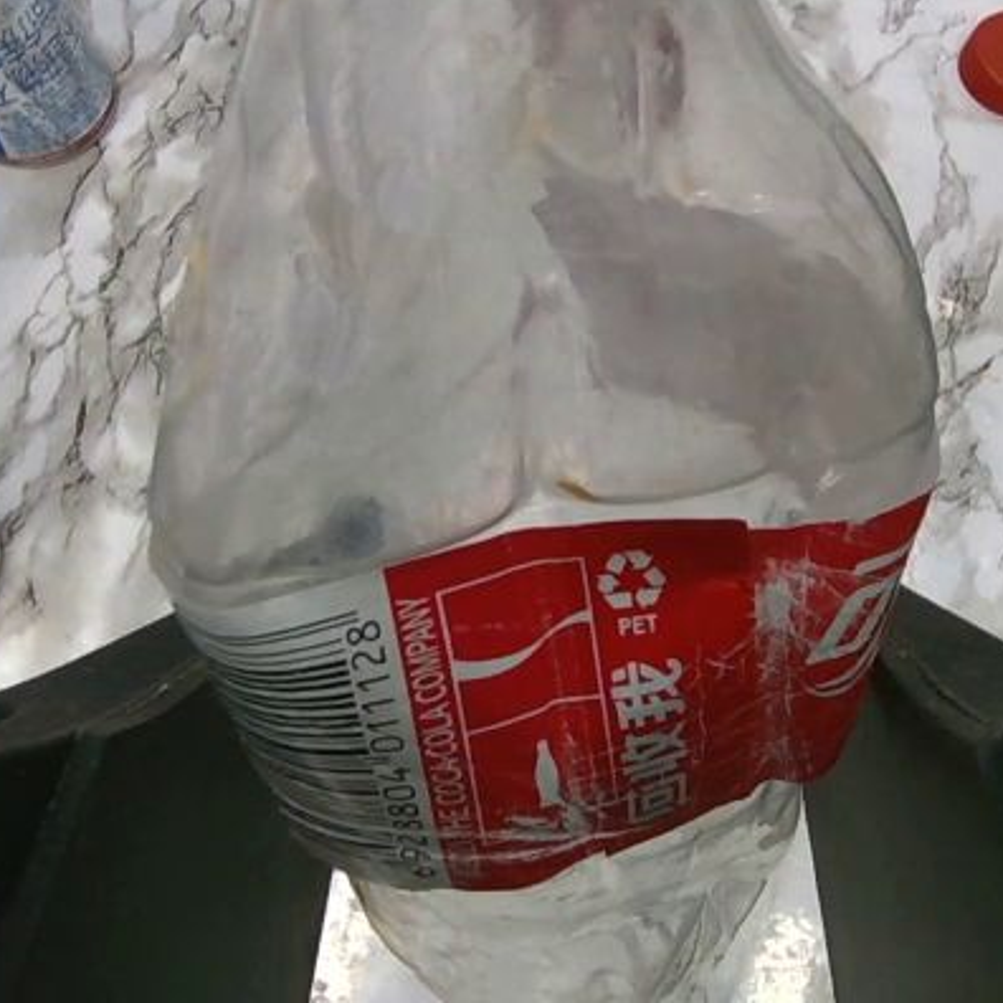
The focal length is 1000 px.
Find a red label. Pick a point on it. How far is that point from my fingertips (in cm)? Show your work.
Where the fingertips would meet: at (577, 532), depth ≈ 14.9 cm
Red label: at (616, 674), depth ≈ 7.3 cm
Ahead = object depth − fingertip depth = 7.3 − 14.9 = -7.6 cm
Right of the fingertips ≈ 0.6 cm
Down from the fingertips ≈ 0.1 cm
Straight-line distance = √(ahead² + right² + down²) = √((-7.6)² + 0.6² + 0.1²) = 7.6 cm
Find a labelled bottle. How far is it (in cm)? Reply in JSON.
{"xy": [548, 452], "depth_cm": 6.9}
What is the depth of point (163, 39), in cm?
34.4
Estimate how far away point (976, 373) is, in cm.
31.9
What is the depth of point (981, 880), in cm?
6.6
